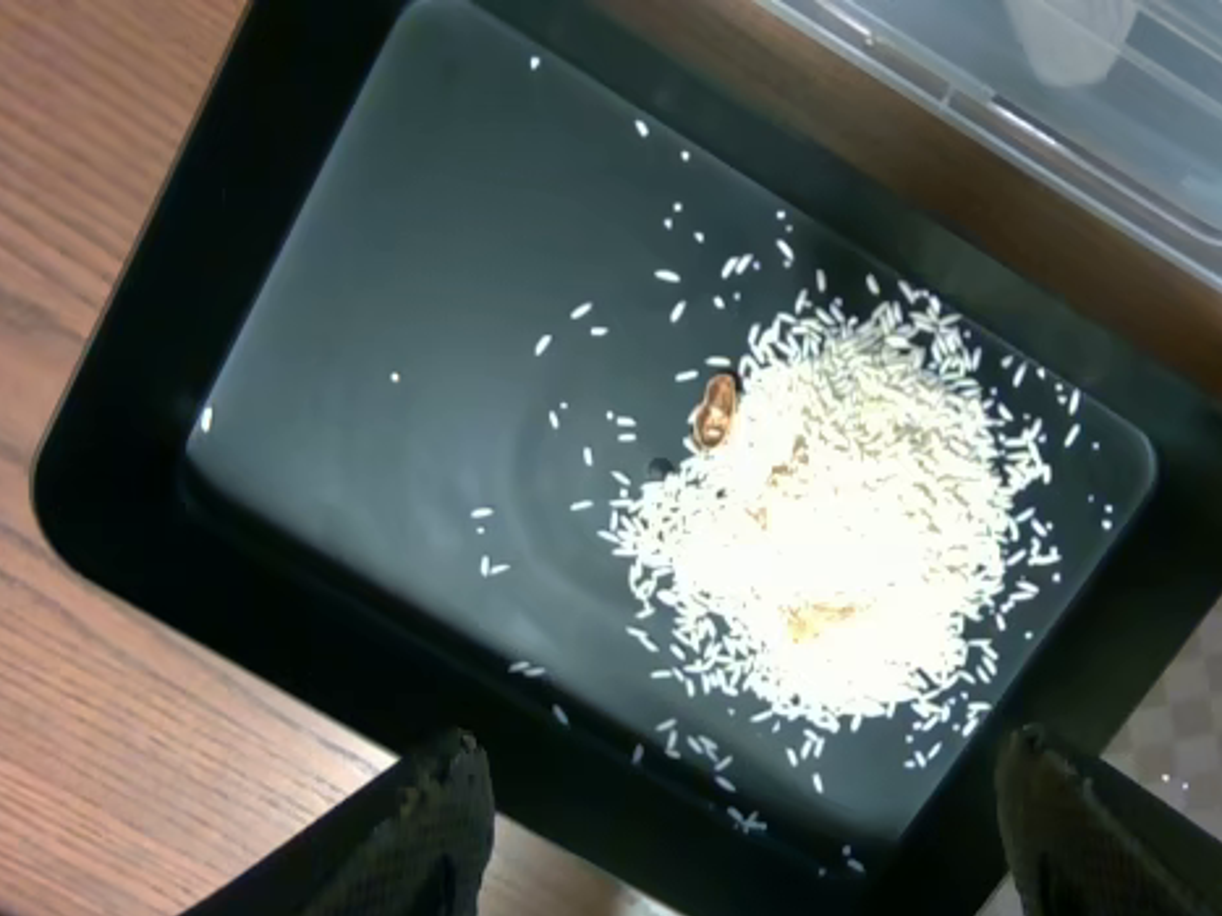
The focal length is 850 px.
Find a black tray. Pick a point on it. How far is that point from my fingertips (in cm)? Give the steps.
Where the fingertips would meet: pixel (728, 774), depth ≈ 9.5 cm
Black tray: pixel (273, 524), depth ≈ 25.3 cm
Ahead = object depth - fingertip depth = 25.3 - 9.5 = 15.8 cm
Right of the fingertips ≈ -13.8 cm
Down from the fingertips ≈ -1.8 cm
Straight-line distance = √(ahead² + right² + down²) = √(15.8² + (-13.8)² + (-1.8)²) = 21.1 cm
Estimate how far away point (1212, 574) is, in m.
0.217
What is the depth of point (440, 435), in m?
0.247
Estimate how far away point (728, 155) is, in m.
0.228
